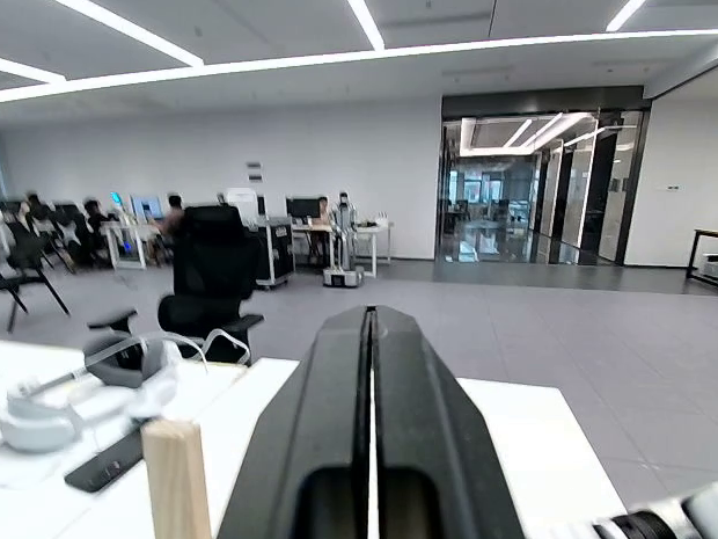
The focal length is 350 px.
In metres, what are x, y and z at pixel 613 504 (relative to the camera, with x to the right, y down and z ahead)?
(0.324, 0.299, 0.418)

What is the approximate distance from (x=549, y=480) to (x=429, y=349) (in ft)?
1.762

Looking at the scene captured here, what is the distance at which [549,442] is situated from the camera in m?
0.536

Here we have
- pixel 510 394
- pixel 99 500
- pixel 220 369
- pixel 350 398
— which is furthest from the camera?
pixel 220 369

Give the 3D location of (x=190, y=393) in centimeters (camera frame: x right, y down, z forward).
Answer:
(-34.2, 25.2, 70.6)

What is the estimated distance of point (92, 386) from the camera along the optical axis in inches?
28.21

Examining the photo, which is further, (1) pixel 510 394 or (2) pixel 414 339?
(1) pixel 510 394

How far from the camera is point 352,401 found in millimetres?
60

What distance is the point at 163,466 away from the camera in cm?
22.7

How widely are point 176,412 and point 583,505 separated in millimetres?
660

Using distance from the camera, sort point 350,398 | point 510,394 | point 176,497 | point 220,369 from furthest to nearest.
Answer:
point 220,369, point 510,394, point 176,497, point 350,398

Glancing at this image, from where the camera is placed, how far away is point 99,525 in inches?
16.15

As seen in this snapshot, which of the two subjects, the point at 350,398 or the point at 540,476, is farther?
the point at 540,476

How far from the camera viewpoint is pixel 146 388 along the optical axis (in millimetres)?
647

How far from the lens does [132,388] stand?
721 mm

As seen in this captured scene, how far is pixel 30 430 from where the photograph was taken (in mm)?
547

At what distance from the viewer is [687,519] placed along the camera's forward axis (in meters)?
0.247

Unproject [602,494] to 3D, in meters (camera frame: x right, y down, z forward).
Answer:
(0.321, 0.296, 0.434)

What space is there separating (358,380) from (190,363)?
0.894 metres

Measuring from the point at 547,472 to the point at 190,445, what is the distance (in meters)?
0.484

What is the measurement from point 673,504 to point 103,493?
25.35 inches

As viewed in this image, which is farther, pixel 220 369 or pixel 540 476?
pixel 220 369

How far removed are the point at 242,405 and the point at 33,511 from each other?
30.7cm
